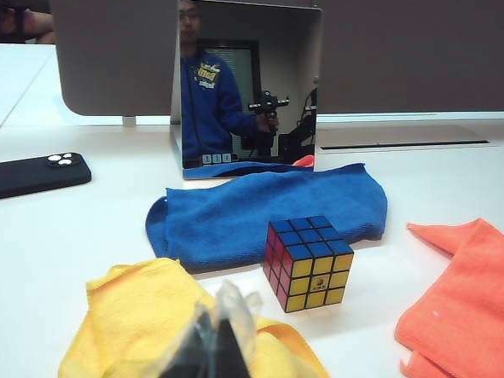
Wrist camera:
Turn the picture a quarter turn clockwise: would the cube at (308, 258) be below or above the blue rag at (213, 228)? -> below
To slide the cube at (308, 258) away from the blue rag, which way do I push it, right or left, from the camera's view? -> right
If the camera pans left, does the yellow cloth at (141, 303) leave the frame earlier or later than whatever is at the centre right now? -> later
